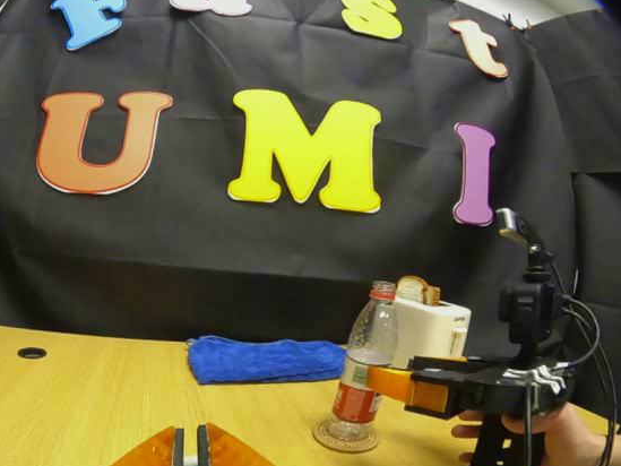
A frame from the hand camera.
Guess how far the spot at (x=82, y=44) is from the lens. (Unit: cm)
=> The spot at (x=82, y=44) sits about 67.3 centimeters away.
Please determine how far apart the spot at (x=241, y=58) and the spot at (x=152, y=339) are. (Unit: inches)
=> I get 29.9 inches.
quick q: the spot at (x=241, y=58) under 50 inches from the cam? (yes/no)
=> Yes.
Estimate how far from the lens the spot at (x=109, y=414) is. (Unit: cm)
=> Its depth is about 32.9 centimeters.
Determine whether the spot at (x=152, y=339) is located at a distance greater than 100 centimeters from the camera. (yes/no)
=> No.
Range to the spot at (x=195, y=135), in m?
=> It's about 0.716 meters away.
